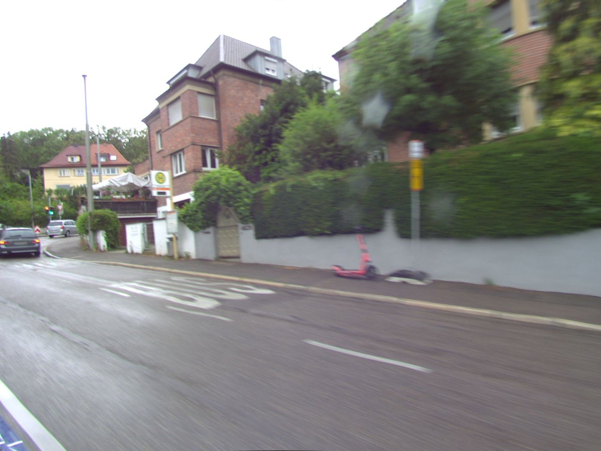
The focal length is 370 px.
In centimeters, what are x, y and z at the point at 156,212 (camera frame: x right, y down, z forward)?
(-1052, -88, 2676)

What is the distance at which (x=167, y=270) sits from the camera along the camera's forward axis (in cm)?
1168

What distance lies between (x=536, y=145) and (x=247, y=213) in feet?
25.5

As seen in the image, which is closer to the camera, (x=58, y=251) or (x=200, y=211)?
(x=200, y=211)

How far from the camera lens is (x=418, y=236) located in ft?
28.3

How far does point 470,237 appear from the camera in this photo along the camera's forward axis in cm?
793

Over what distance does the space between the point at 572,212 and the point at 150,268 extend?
447 inches

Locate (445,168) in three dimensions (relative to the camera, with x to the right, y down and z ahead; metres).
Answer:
(3.06, -1.17, 8.11)

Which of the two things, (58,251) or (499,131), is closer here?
(499,131)

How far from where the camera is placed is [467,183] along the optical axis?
7864 mm

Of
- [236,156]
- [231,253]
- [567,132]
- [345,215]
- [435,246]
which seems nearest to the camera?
[567,132]

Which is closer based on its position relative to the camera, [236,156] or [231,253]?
[231,253]

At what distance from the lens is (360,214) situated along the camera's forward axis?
9.40 meters

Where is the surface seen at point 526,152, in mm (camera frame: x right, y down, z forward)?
(4206, -1333, 7233)

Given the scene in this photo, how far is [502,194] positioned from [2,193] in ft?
254

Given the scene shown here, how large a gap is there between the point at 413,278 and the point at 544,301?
2.36 m

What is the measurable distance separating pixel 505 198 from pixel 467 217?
79 centimetres

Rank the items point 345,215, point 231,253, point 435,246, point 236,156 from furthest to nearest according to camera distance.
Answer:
point 236,156 > point 231,253 > point 345,215 > point 435,246

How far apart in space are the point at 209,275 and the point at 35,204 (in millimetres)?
63238

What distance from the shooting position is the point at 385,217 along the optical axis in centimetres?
909

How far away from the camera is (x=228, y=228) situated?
12.9 meters

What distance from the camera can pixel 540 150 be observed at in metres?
7.16

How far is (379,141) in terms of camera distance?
9686mm
